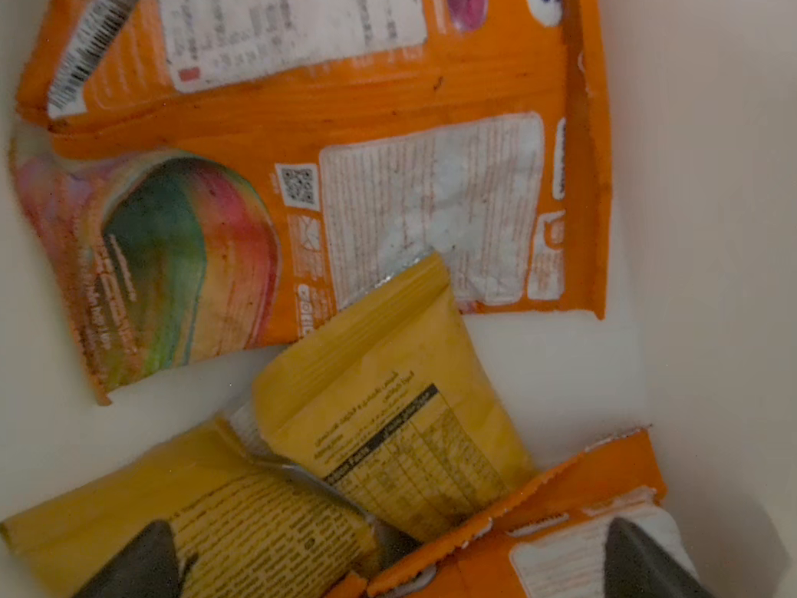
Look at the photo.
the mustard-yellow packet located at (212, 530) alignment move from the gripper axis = left: 5 cm; down: 5 cm
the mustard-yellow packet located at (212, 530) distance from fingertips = 8 cm
